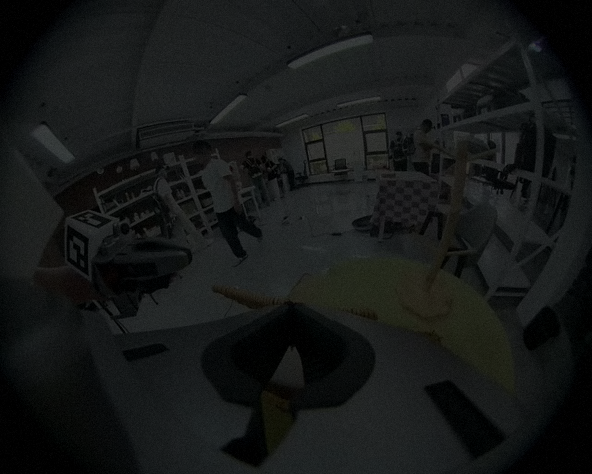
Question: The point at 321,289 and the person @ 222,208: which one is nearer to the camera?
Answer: The point at 321,289, it seems.

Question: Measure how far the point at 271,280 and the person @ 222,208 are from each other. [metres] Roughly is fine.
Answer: About 1.0m.

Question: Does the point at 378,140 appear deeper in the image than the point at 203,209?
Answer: yes

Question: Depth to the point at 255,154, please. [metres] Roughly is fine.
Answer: 4.7m, roughly.

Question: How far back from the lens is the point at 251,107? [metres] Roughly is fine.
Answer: Looks like 2.9m.

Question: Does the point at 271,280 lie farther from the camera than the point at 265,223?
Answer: no

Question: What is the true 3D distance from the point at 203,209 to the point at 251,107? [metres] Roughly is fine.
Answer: I'd say 2.9m.

